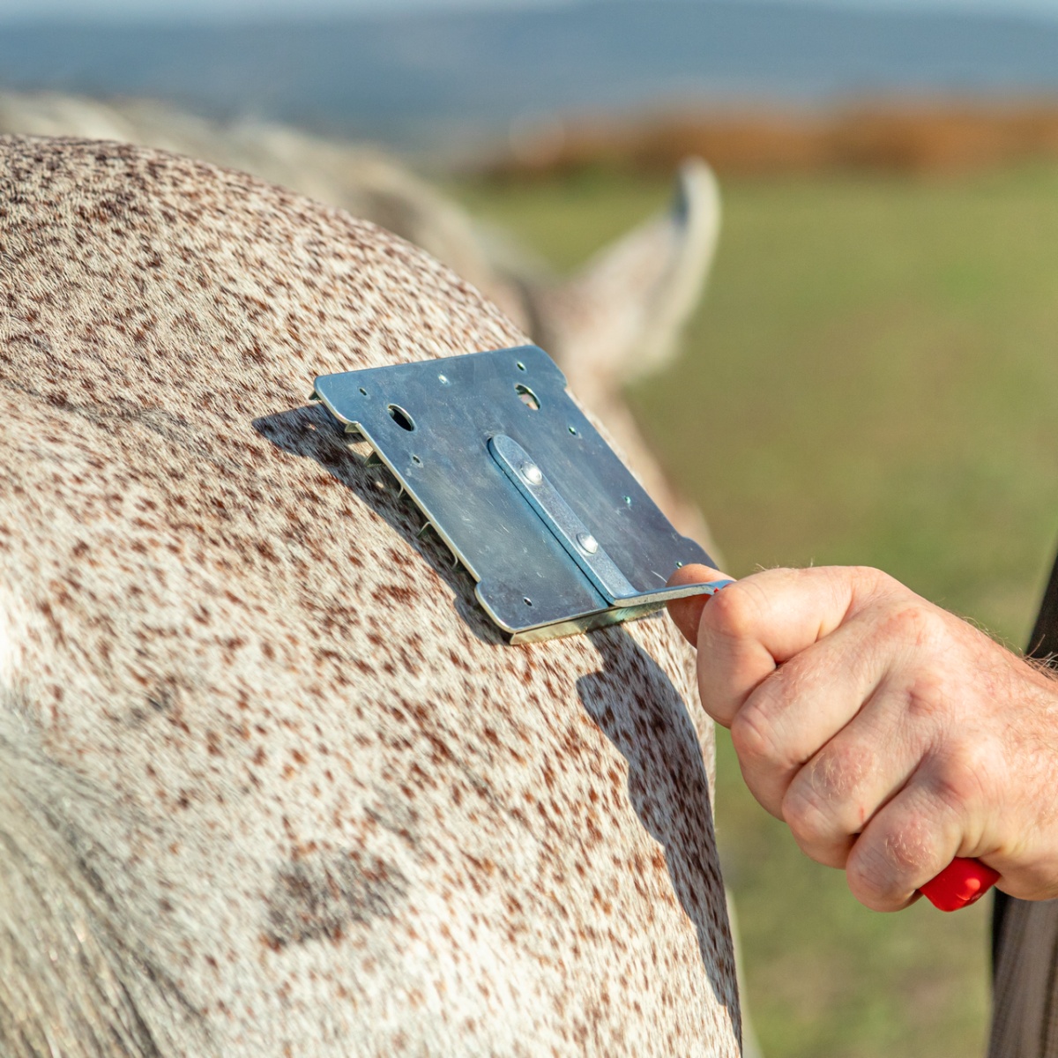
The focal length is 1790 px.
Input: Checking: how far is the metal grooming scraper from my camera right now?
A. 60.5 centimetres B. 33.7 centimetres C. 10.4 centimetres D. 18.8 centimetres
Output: A. 60.5 centimetres
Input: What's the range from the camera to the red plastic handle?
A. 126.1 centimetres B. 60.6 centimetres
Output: B. 60.6 centimetres
